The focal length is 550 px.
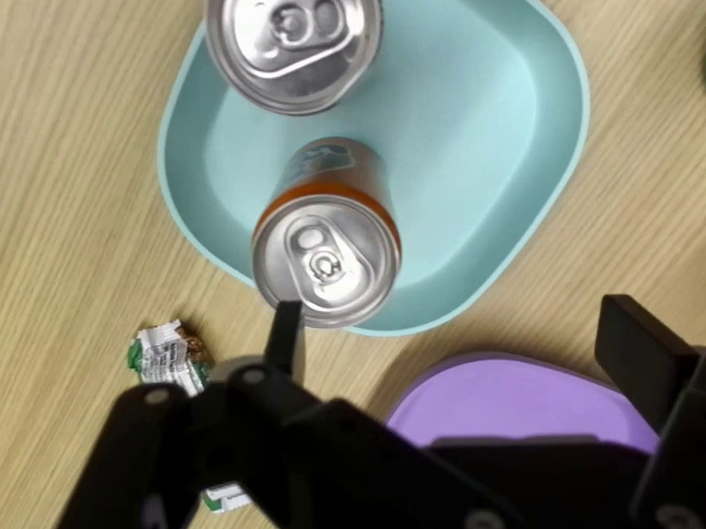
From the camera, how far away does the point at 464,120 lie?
0.292 meters

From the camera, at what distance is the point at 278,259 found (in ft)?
0.641

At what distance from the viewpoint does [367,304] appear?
20.3 cm

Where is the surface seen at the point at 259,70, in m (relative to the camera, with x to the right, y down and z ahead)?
(-0.030, -0.061, 0.174)

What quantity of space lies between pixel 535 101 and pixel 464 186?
0.185 ft

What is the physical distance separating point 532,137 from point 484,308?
105 millimetres

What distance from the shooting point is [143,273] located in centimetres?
32.6

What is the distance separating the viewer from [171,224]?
31.5 cm

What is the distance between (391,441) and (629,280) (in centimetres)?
28.8

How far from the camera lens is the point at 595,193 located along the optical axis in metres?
0.311

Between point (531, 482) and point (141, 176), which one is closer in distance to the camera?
point (531, 482)

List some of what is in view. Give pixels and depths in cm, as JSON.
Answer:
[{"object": "silver can", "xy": [295, 50], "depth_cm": 17.3}, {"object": "blue plate", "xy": [471, 122], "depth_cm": 29.2}]

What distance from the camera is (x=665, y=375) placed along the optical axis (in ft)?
0.424

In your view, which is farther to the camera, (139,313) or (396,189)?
(139,313)

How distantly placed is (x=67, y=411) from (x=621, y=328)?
34.6cm

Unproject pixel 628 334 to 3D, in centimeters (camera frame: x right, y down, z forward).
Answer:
(7.3, 1.9, 14.6)

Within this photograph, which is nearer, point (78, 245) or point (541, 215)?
point (541, 215)

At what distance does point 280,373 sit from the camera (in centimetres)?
11.9
